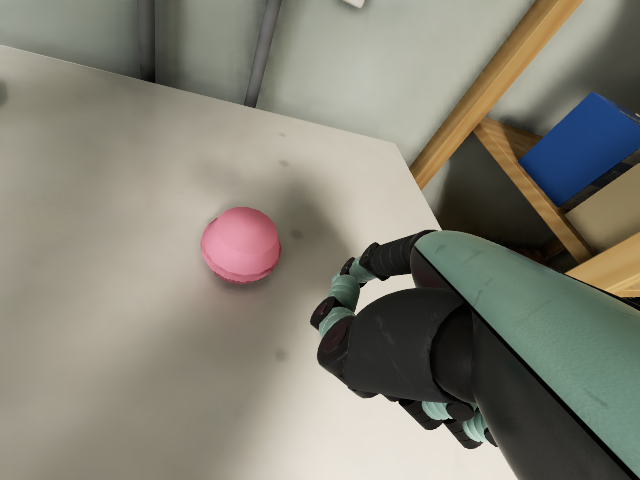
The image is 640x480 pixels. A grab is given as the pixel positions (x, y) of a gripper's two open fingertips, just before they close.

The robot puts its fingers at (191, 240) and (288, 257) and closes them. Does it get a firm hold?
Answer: Yes

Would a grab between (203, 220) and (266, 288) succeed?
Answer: Yes

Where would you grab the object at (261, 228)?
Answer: [[187, 233], [290, 265]]

